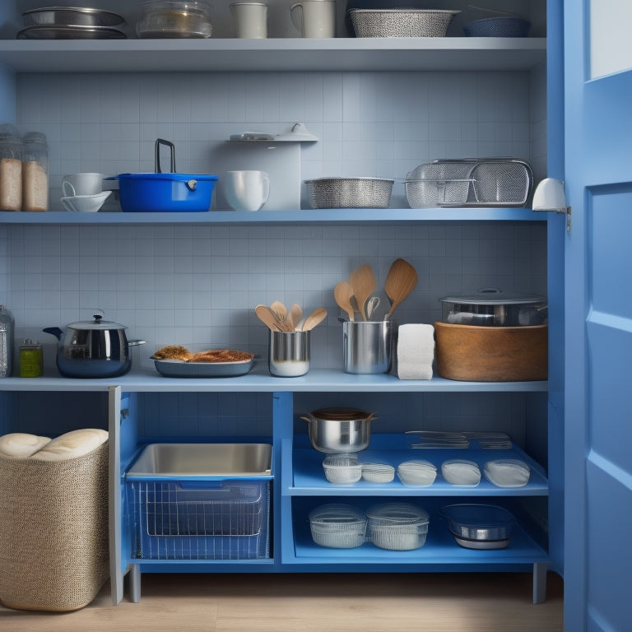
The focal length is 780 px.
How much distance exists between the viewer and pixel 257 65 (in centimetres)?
270

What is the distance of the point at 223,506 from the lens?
2.44 metres

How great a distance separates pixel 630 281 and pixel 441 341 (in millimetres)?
993

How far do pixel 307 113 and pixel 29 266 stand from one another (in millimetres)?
1151

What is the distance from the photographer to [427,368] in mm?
2523

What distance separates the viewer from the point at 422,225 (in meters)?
2.85

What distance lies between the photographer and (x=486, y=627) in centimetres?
227

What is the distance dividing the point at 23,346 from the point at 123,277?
0.43 meters

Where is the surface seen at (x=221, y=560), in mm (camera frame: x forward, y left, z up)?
(2439, 293, -762)

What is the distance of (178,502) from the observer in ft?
8.00

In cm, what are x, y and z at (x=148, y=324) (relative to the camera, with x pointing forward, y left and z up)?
(286, 61, -3)

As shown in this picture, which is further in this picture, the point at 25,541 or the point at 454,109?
the point at 454,109

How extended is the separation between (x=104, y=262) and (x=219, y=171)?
1.76ft

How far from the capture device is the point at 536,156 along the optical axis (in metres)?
2.76

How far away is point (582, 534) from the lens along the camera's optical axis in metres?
1.86

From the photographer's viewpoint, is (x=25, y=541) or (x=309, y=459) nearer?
(x=25, y=541)

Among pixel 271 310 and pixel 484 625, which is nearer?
pixel 484 625

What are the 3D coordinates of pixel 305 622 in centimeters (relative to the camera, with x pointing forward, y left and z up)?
(229, 3, -90)

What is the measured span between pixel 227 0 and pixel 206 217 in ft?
2.79

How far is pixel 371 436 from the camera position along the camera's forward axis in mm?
2848

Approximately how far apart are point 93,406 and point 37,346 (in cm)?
34
